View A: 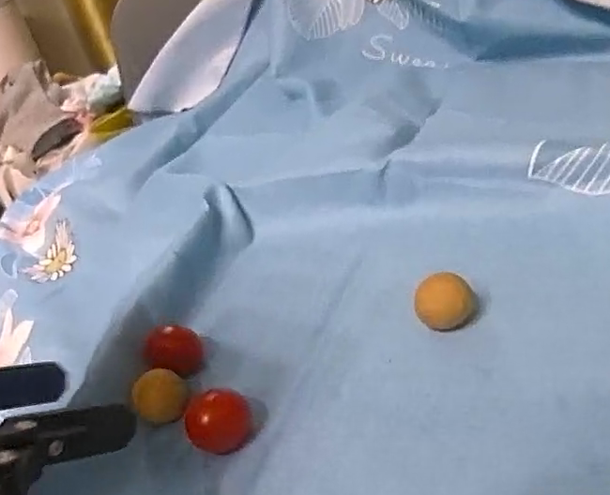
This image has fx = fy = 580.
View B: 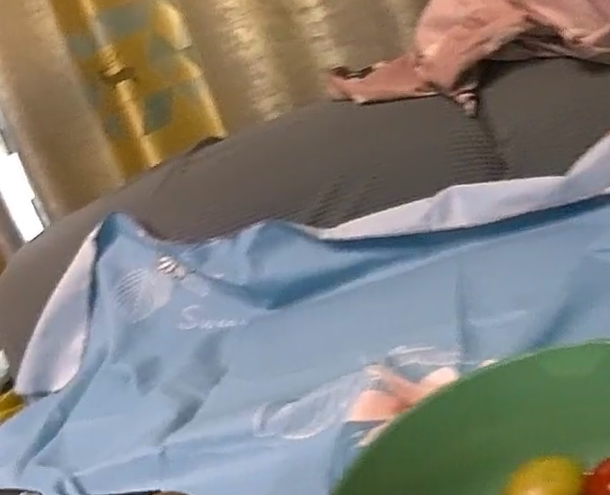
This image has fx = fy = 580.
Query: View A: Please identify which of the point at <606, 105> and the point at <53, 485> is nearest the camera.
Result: point at <53, 485>
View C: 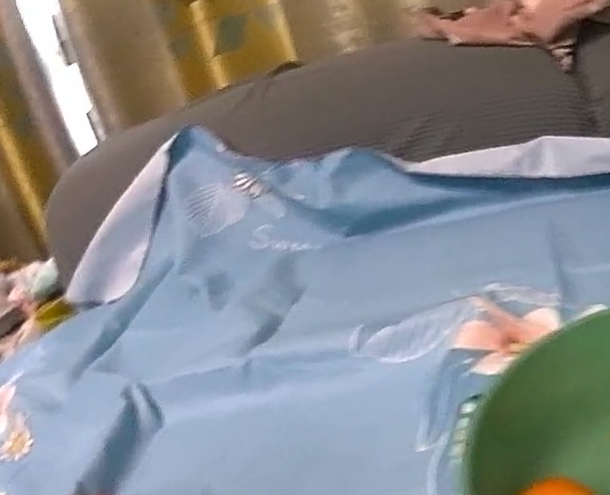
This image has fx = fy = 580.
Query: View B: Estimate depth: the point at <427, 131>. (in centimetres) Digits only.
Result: 65.6
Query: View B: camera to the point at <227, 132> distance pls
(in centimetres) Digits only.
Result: 118.1
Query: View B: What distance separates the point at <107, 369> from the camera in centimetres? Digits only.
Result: 67.1
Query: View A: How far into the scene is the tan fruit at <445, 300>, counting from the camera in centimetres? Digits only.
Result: 24.1
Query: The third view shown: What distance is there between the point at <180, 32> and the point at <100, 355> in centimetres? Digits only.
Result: 76.8
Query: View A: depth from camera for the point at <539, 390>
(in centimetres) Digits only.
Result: 20.7
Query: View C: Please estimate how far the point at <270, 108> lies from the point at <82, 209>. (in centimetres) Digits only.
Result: 31.2
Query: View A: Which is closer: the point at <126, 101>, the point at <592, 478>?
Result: point at <592, 478>
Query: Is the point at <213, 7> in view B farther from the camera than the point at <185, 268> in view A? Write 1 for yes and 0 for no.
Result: 1
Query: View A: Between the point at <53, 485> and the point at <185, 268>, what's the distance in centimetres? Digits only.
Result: 14.5
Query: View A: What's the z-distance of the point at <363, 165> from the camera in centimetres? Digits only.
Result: 34.0
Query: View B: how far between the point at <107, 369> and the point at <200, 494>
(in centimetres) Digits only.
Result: 32.4
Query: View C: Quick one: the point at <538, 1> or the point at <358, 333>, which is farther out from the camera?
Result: point at <538, 1>
